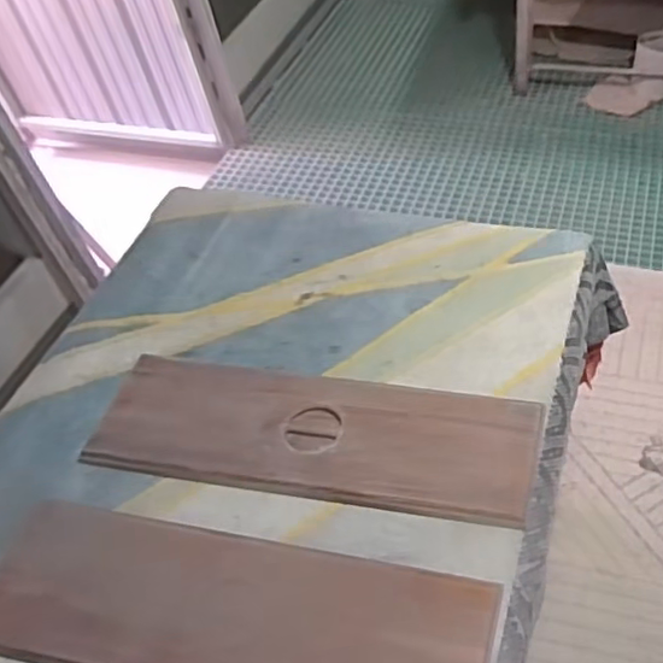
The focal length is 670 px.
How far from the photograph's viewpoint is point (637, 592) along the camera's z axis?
1.29 meters

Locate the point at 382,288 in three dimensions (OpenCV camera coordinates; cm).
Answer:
(8.6, -5.8, 104.7)

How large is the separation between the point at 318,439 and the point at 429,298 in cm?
29.4

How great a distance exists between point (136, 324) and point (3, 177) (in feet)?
3.06

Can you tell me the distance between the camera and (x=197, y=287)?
1.12 metres

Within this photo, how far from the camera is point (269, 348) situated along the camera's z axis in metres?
0.98

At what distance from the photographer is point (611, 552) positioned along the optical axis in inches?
53.41

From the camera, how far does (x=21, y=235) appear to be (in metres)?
1.95

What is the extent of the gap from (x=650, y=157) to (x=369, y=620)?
2.25 meters

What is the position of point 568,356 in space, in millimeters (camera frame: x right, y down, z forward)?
(328, 34, 892)

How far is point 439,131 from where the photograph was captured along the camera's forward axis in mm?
2655

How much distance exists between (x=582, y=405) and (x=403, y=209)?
0.99m

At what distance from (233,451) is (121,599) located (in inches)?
8.10

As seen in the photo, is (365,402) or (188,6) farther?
(188,6)

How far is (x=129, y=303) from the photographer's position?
3.603 feet

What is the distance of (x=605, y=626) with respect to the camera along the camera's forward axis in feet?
4.13

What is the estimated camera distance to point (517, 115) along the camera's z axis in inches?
105.12

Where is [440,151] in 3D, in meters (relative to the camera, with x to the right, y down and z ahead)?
(0.424, -0.634, 2.580)

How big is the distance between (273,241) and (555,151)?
5.573ft

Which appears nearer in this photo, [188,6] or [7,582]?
[7,582]
